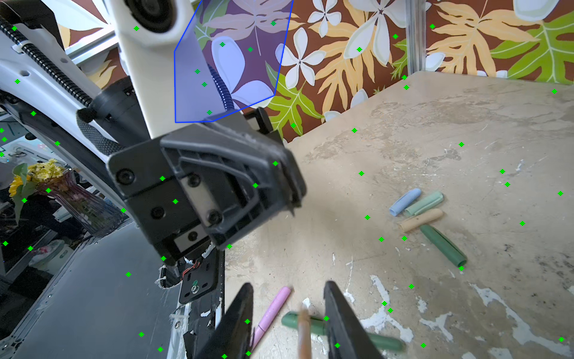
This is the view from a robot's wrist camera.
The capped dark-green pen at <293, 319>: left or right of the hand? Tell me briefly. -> Hmm, right.
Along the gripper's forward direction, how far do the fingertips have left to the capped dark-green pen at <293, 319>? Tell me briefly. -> It's 9.5 cm.
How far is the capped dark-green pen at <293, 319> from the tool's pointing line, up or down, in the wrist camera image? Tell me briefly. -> Nudge it 18.4 cm down.
